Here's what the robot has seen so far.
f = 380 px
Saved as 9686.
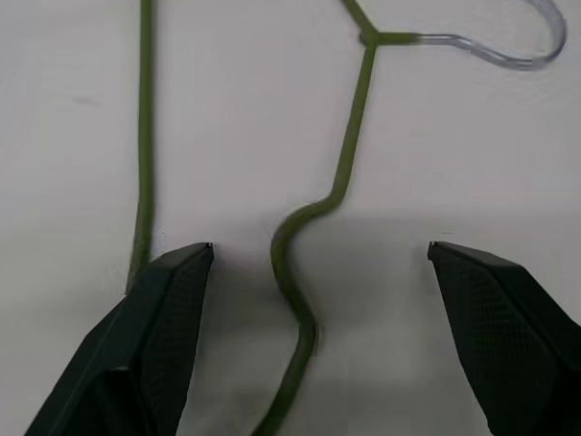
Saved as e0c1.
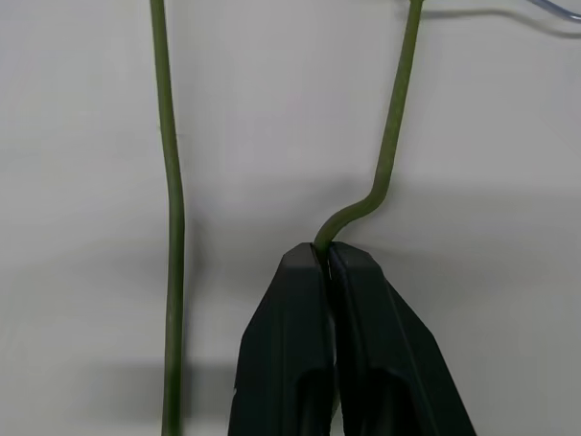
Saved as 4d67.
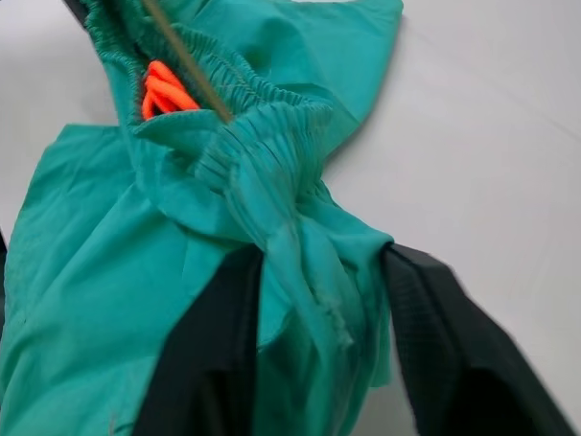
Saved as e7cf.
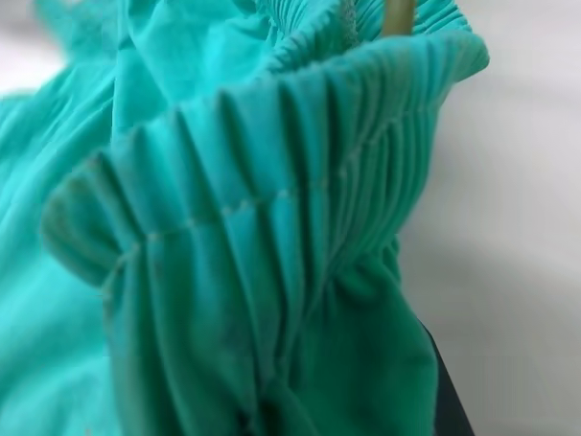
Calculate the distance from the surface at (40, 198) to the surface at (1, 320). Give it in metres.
around 0.048 meters
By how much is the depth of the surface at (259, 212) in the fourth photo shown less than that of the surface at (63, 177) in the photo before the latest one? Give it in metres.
0.159 meters
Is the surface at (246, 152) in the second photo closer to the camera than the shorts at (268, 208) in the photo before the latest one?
nope
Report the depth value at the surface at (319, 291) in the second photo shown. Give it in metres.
around 0.072 meters
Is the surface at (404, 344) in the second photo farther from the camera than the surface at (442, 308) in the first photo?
nope
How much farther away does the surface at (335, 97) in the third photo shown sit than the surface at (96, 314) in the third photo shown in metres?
around 0.071 meters
